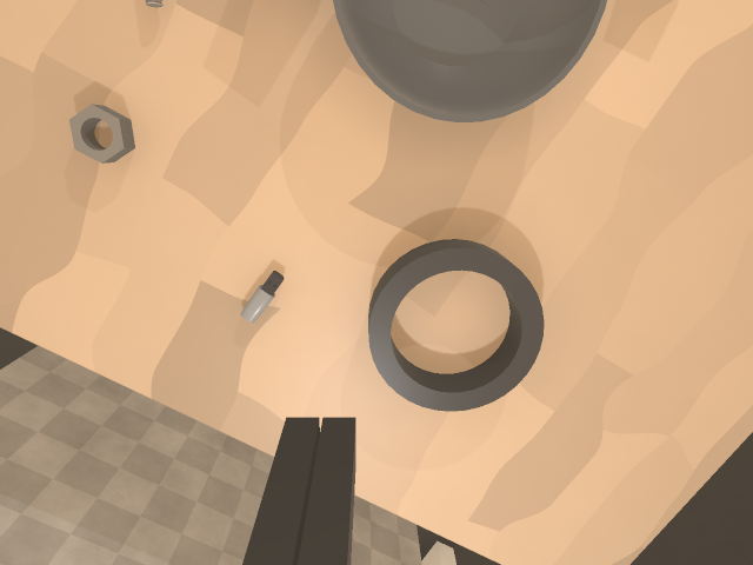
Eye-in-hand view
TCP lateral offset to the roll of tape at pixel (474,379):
0.07 meters to the right
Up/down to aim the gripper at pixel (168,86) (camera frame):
Up
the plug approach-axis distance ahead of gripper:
0.18 meters
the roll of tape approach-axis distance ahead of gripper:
0.18 meters
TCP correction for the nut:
0.14 meters to the left, 0.05 meters up
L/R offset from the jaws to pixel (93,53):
0.14 meters to the left
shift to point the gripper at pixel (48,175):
0.17 meters to the left, 0.04 meters up
